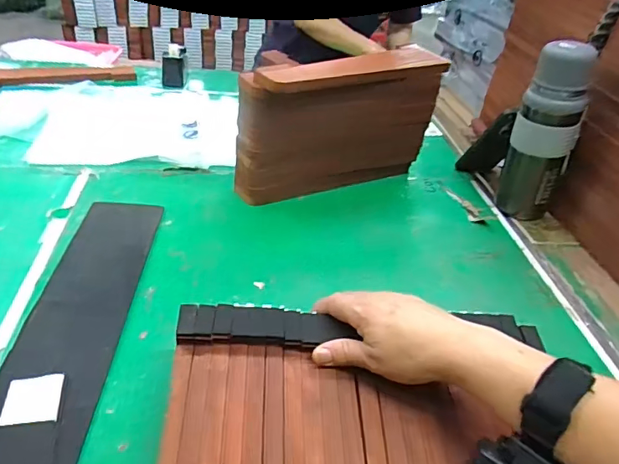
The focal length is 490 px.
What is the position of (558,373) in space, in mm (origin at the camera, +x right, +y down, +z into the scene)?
(159, 90, 317)

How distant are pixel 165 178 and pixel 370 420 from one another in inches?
19.48

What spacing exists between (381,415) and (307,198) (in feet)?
1.35

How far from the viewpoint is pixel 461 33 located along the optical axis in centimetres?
110.4

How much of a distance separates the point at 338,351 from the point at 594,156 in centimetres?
50.7

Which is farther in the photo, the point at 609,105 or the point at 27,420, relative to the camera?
the point at 609,105

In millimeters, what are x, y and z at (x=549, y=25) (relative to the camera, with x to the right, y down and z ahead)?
(390, -335, 805)

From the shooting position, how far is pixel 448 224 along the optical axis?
727 millimetres

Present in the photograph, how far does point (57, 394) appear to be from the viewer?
0.42 metres

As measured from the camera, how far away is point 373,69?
0.67 metres

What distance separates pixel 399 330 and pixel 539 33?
690 mm

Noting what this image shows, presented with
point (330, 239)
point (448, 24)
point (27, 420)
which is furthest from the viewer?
point (448, 24)

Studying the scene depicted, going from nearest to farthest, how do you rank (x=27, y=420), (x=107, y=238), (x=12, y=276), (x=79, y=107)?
(x=27, y=420) → (x=12, y=276) → (x=107, y=238) → (x=79, y=107)

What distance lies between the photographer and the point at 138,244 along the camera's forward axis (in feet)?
1.98

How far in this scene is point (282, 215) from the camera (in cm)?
70.6

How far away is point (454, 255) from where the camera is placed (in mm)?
667

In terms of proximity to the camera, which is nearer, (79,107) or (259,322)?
(259,322)

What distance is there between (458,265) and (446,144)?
1.245ft

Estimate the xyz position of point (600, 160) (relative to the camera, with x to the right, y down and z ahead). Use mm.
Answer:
(397, -98, 678)

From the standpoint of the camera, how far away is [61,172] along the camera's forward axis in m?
0.73

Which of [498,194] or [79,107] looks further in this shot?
[79,107]

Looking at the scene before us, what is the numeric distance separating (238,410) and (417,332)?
5.98 inches

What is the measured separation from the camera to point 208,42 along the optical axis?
2319 mm
